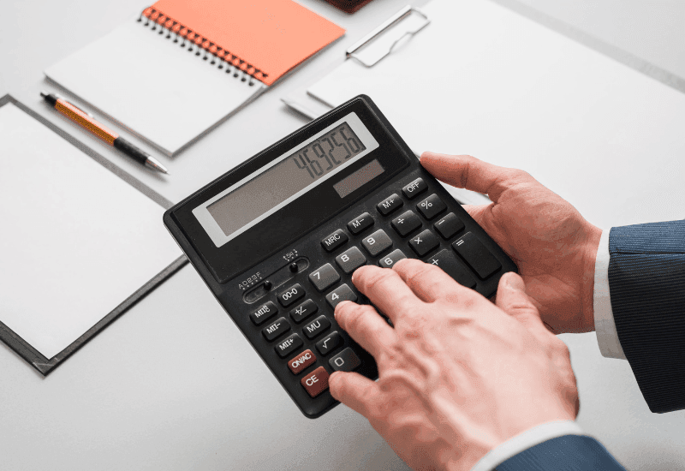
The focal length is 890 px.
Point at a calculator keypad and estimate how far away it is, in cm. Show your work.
Position in the image: (357, 252)
Endpoints: (275, 351), (453, 212)
Size in the image = √((453 − 275)² + (351 − 212)²) = 226 px
True size ≈ 13.7 cm
Distance = focal length × true size ÷ size in the image = 890 × 13.7 ÷ 226 = 54.0 cm
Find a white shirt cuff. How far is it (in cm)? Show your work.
Position in the image: (604, 304)
Endpoints: (603, 232), (610, 357)
Size in the image = √((610 − 603)² + (357 − 232)²) = 125 px
True size ≈ 7.8 cm
Distance = focal length × true size ÷ size in the image = 890 × 7.8 ÷ 125 = 55.5 cm
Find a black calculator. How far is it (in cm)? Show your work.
Position in the image: (323, 239)
Endpoints: (215, 295), (438, 185)
Size in the image = √((438 − 215)² + (295 − 185)²) = 249 px
True size ≈ 15.4 cm
Distance = focal length × true size ÷ size in the image = 890 × 15.4 ÷ 249 = 55.0 cm
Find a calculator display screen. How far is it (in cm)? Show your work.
Position in the image: (284, 180)
Endpoints: (205, 228), (366, 130)
Size in the image = √((366 − 205)² + (228 − 130)²) = 188 px
True size ≈ 11.9 cm
Distance = focal length × true size ÷ size in the image = 890 × 11.9 ÷ 188 = 56.3 cm
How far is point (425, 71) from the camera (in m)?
0.71
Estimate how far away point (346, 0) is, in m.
0.77
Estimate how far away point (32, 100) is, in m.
0.71
